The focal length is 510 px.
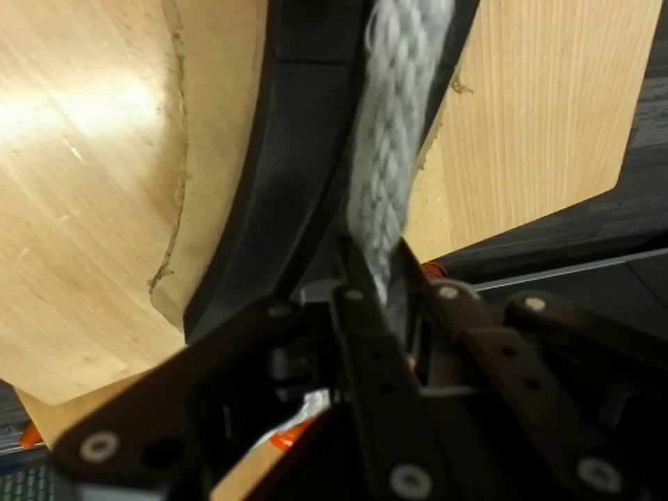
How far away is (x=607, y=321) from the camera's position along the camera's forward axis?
120 millimetres

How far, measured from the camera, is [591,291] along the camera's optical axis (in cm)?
184.2

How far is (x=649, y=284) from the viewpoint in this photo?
185.4cm

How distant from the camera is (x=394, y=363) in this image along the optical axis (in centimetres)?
9.4

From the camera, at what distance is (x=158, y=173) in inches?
10.24

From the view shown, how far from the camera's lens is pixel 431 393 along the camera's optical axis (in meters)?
0.10

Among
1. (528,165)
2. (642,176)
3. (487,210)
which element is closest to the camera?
(528,165)

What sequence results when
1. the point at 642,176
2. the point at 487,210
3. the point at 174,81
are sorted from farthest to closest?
1. the point at 642,176
2. the point at 487,210
3. the point at 174,81

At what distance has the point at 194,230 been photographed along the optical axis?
0.22 metres

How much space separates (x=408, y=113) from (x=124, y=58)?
5.51 inches

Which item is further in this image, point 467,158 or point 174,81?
point 467,158

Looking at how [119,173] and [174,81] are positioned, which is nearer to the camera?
[174,81]

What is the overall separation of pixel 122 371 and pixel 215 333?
31.0cm

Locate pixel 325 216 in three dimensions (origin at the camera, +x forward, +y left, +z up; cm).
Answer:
(21.3, 0.4, 1.4)

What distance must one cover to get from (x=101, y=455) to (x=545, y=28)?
10.93 inches

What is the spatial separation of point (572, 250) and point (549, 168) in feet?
6.09

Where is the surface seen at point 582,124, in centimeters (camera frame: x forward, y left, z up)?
(32.5, -15.2, 7.7)

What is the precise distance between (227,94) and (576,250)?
2.10 meters

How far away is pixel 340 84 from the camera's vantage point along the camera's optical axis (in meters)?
0.17

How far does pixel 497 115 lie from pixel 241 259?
0.571ft

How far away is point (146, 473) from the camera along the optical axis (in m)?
0.08

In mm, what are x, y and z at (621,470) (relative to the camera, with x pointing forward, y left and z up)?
(71, -38, -29)

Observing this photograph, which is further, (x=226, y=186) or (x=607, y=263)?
(x=607, y=263)
